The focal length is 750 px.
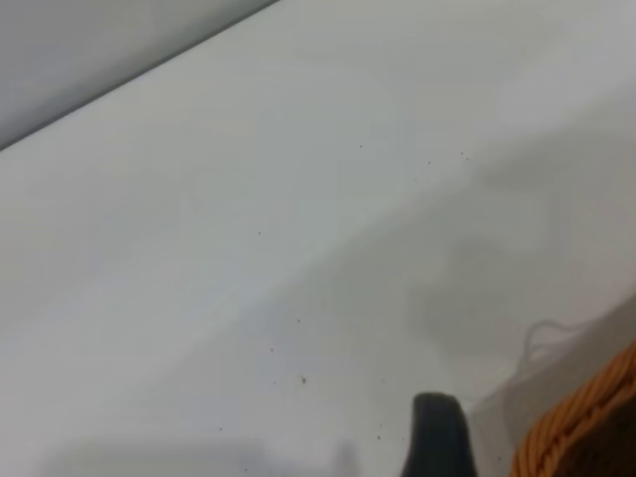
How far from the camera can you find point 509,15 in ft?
1.450

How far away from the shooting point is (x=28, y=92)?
425 mm

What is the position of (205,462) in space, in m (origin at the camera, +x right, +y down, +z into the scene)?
(-0.052, 0.105, 0.349)

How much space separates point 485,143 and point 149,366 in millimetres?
213

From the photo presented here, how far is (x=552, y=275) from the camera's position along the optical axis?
39.2 centimetres

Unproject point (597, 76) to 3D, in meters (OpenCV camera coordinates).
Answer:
(0.161, -0.094, 0.433)

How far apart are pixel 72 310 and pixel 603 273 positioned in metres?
0.273

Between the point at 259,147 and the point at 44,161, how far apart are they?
0.356 ft

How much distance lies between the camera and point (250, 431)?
356 mm

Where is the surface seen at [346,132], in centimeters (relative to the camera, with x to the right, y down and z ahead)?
(1.5, -5.8, 41.1)

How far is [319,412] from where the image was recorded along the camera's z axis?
363mm

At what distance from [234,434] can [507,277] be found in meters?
0.160

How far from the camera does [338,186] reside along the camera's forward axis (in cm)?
40.0

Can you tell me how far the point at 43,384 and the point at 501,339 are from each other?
223mm

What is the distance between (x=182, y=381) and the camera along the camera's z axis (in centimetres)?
35.9

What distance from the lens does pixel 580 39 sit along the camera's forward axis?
0.441 m

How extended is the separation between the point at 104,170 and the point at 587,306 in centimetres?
26.1

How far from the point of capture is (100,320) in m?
0.364
